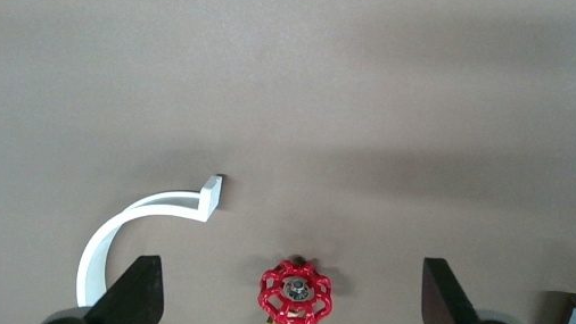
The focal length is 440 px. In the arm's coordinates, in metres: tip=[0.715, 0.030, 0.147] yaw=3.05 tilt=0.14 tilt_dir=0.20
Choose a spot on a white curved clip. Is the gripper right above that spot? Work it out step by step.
White curved clip: pixel (90, 272)
Going straight down, the gripper lands at: (335, 174)
Offset right in the picture ≈ -0.189 m
Offset up in the picture ≈ -0.079 m
Picture right, in the arm's axes = (cos(yaw), sin(yaw)) = (cos(3.05), sin(3.05)) = (-0.996, 0.091)
Picture up, in the arm's axes = (-sin(yaw), cos(yaw)) = (-0.091, -0.996)
Move = offset right × picture right + offset up × picture up = -0.189 × (-0.996, 0.091) + (-0.079) × (-0.091, -0.996) = (0.195, 0.061) m
New position = tip + move = (0.715, 0.030) + (0.195, 0.061) = (0.910, 0.091) m
Distance to move = √(0.195² + 0.061²) = 0.204 m
Lined up (within 0.02 m)? 0.204 ≥ 0.02, so no
